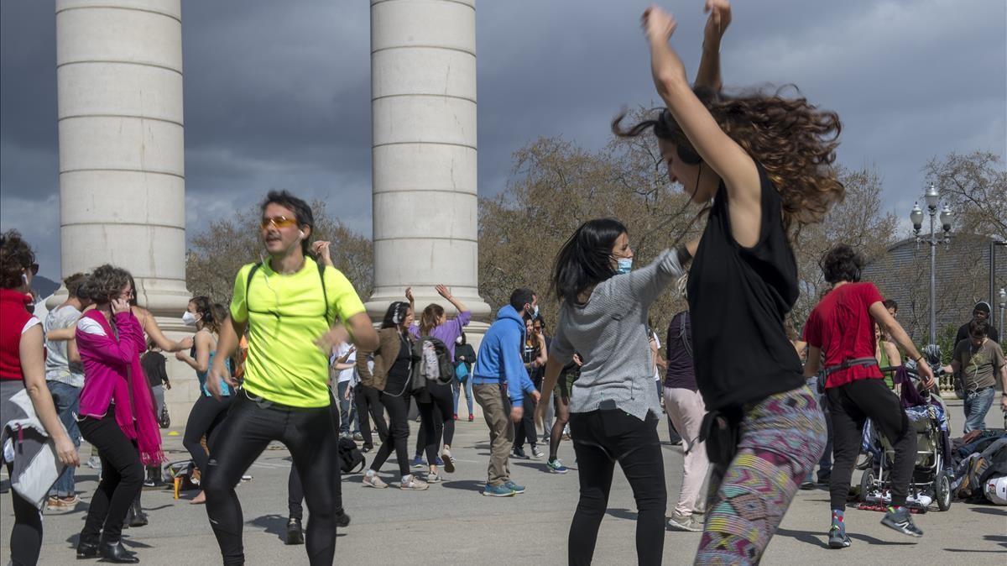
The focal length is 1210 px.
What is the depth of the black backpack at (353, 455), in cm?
1160.9
